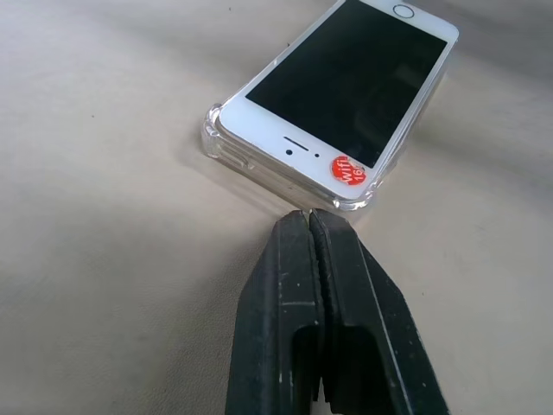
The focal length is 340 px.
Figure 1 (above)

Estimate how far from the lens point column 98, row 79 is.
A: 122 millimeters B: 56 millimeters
A
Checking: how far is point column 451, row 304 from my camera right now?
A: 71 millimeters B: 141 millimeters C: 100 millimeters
C
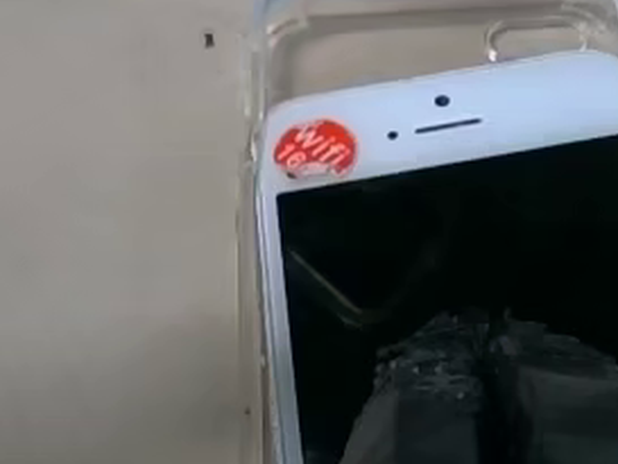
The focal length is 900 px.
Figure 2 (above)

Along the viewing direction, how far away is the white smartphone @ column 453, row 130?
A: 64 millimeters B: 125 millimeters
B
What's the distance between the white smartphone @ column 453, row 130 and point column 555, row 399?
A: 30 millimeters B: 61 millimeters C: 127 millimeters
B
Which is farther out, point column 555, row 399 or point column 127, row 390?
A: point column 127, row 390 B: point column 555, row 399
A
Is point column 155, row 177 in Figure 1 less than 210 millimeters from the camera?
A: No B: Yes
B
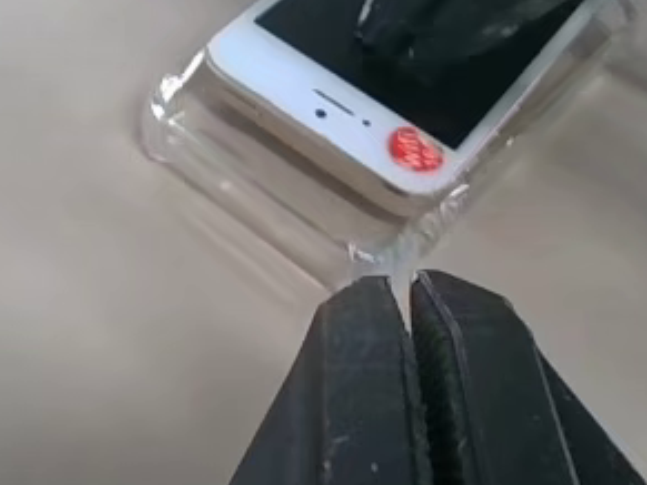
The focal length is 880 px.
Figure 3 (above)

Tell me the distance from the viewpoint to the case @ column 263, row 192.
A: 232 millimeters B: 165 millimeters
B
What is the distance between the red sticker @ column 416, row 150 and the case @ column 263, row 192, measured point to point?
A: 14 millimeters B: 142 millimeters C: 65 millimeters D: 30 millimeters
D
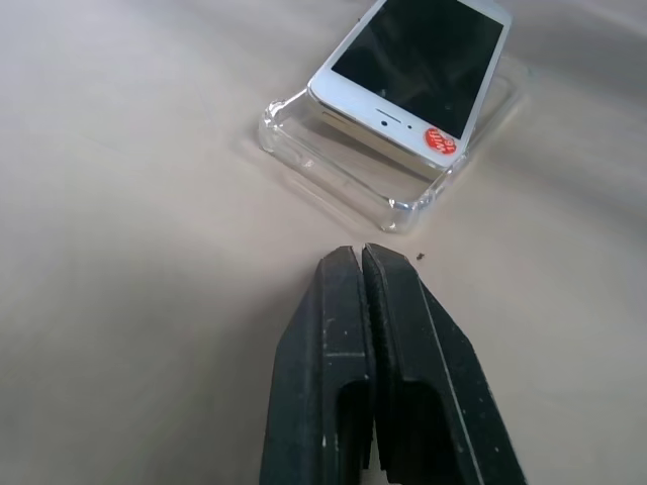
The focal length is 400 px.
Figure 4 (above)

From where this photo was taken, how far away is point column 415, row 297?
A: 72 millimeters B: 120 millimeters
A
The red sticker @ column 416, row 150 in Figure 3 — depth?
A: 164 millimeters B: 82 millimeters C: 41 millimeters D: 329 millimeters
A
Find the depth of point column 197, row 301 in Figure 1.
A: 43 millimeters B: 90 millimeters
B
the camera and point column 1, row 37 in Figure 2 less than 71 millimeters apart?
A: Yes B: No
B
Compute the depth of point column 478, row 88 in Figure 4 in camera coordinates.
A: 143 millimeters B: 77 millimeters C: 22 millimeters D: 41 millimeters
A
